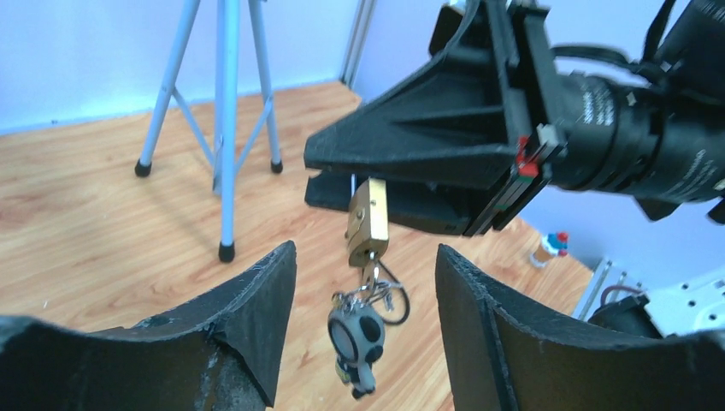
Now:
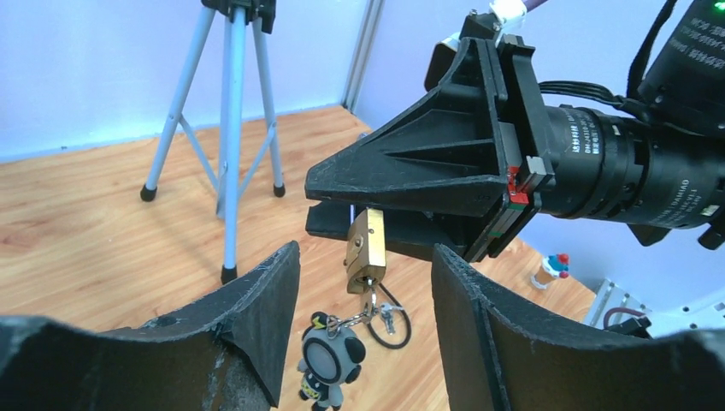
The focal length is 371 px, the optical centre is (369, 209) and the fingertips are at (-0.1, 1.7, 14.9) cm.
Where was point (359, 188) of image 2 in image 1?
[361, 158]
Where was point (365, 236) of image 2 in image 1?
[366, 208]
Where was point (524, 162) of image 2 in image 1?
[534, 132]
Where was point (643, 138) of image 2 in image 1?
[659, 107]
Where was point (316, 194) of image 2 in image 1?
[316, 164]
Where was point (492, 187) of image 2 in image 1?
[500, 157]
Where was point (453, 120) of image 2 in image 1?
[460, 86]
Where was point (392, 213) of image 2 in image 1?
[395, 184]
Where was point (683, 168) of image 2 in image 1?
[699, 138]
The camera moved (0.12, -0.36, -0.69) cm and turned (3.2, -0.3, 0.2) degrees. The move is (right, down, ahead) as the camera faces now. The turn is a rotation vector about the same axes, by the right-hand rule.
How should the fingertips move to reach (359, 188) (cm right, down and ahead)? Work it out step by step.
In image 1: (361, 158)
Lens distortion: small
Without the rotation = (361, 158) rotated by (-3.2, 0.3, -0.2) degrees = (363, 179)
Disparity in y = 179 - 188 = -9 px, too small to triangulate
Depth ≈ 15.1 cm
Right of the camera = (x - centre x) × depth / focal length = (359 - 369) × 15.1 / 371 = -0.4 cm
Down from the camera = (y - centre y) × depth / focal length = (188 - 209) × 15.1 / 371 = -0.9 cm
Offset = (right, down, depth) - fingertips = (-0.4, -0.9, 15.1) - (-0.1, 1.7, 14.9) = (-0.3, -2.6, 0.2) cm
Would the fingertips close on that exact spot? no
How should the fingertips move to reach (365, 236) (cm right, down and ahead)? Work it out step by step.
In image 1: (366, 208)
Lens distortion: small
Without the rotation = (366, 208) rotated by (-3.2, 0.3, -0.2) degrees = (368, 229)
Disparity in y = 229 - 236 = -7 px, too small to triangulate
Depth ≈ 14.8 cm
Right of the camera = (x - centre x) × depth / focal length = (365 - 369) × 14.8 / 371 = -0.2 cm
Down from the camera = (y - centre y) × depth / focal length = (236 - 209) × 14.8 / 371 = 1.1 cm
Offset = (right, down, depth) - fingertips = (-0.2, 1.1, 14.8) - (-0.1, 1.7, 14.9) = (-0.1, -0.6, -0.1) cm
Would the fingertips close on that exact spot? yes
